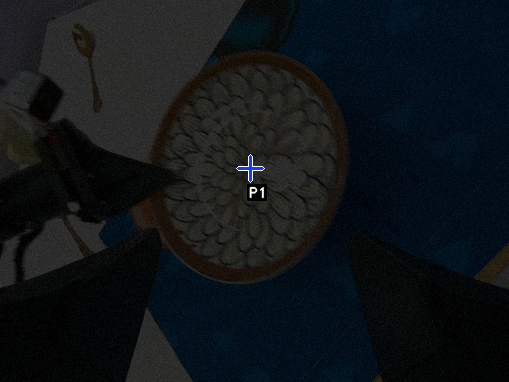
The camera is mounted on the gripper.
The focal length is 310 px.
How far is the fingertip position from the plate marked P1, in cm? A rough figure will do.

approximately 15 cm

